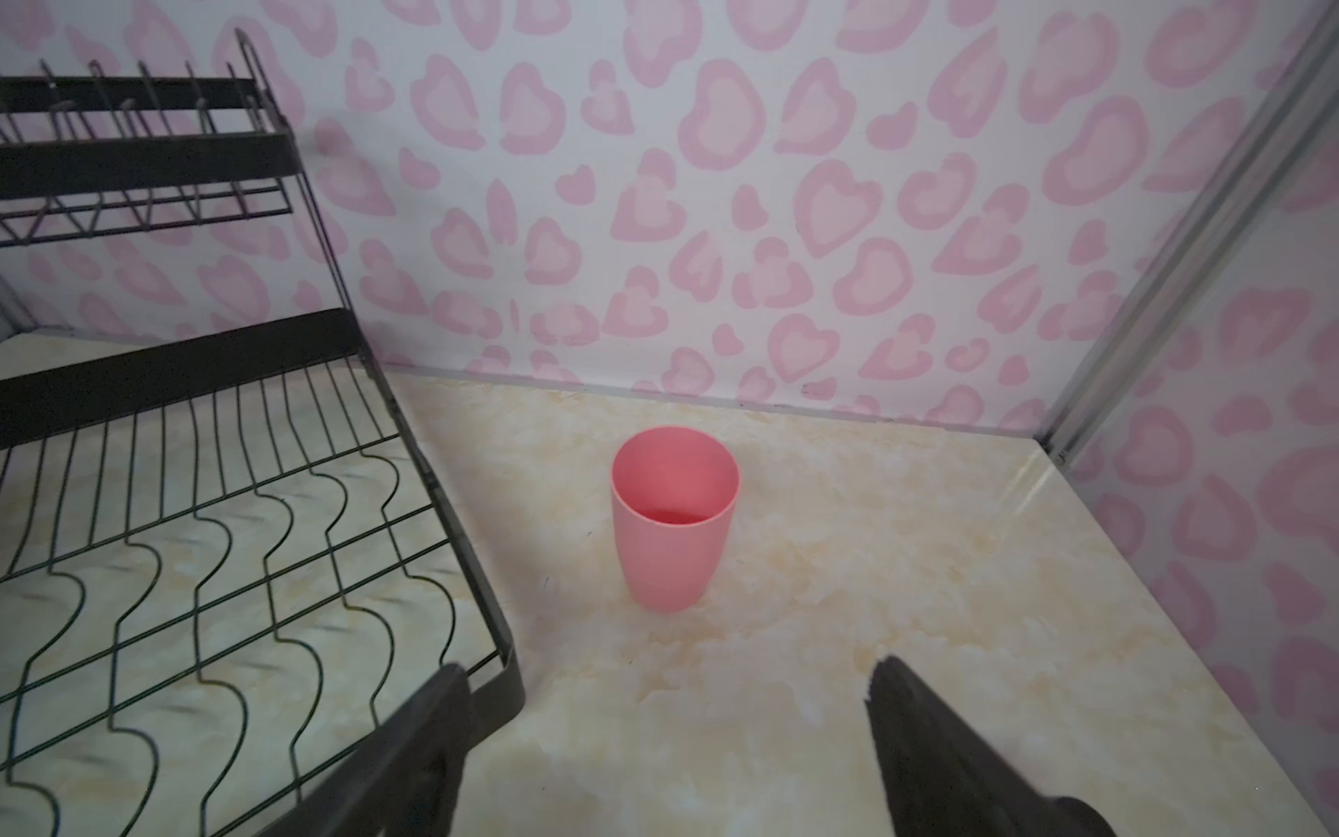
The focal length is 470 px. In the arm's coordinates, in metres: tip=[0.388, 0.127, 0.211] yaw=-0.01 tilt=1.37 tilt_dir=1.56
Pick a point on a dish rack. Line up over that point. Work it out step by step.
Dish rack: pixel (244, 585)
Spot straight below the gripper: below the image
Error right in the image ≈ -0.256 m
Error up in the image ≈ 0.129 m
Image right, in the arm's axes = (cos(yaw), sin(yaw)) = (cos(-0.01), sin(-0.01)) = (1.000, -0.010)
Image up, in the arm's axes = (-sin(yaw), cos(yaw)) = (0.010, 1.000)
Move = error right * image right + error up * image up = -0.256 * (1.000, -0.010) + 0.129 * (0.010, 1.000) = (-0.255, 0.132) m
New position = tip + move = (0.388, 0.127) + (-0.255, 0.132) = (0.133, 0.259) m
Length of the move = sqrt((-0.255)^2 + 0.132^2) = 0.287 m
Lined up before moving (within 0.02 m)? 0.287 >= 0.02, so no
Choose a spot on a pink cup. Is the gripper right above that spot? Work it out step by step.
Pink cup: pixel (676, 472)
Spot straight below the gripper: below the image
Error right in the image ≈ 0.015 m
Error up in the image ≈ 0.190 m
Image right, in the arm's axes = (cos(yaw), sin(yaw)) = (cos(-0.01), sin(-0.01)) = (1.000, -0.010)
Image up, in the arm's axes = (-sin(yaw), cos(yaw)) = (0.010, 1.000)
Move = error right * image right + error up * image up = 0.015 * (1.000, -0.010) + 0.190 * (0.010, 1.000) = (0.017, 0.190) m
New position = tip + move = (0.388, 0.127) + (0.017, 0.190) = (0.405, 0.317) m
Length of the move = sqrt(0.017^2 + 0.190^2) = 0.191 m
Lined up (within 0.02 m)? 0.191 >= 0.02, so no
